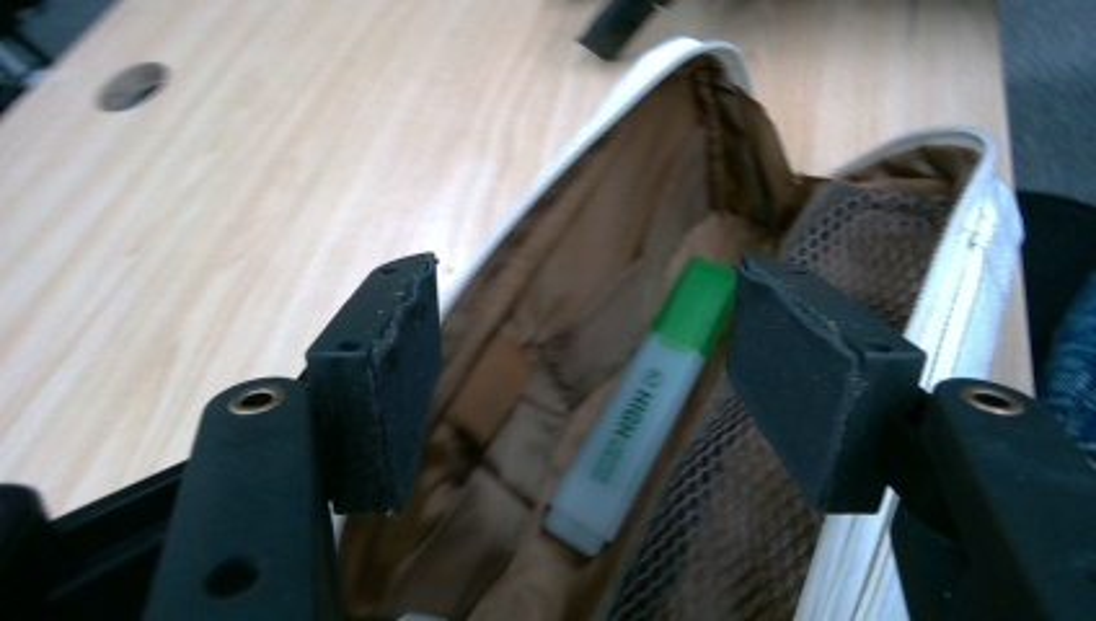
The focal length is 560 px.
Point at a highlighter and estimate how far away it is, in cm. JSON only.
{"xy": [642, 407], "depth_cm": 19.8}
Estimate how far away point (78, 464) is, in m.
0.244
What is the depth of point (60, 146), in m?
0.359
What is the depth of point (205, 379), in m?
0.256
